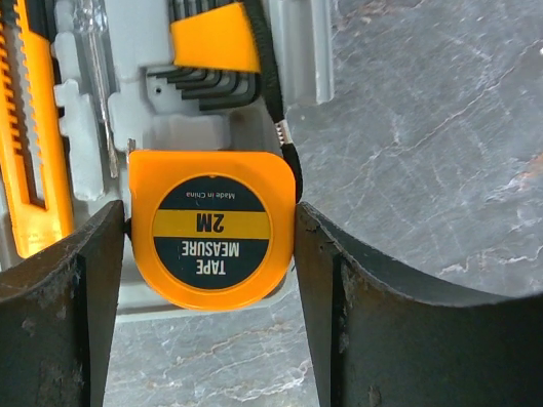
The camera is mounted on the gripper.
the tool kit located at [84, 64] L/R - left
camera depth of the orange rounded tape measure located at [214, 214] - 13 centimeters
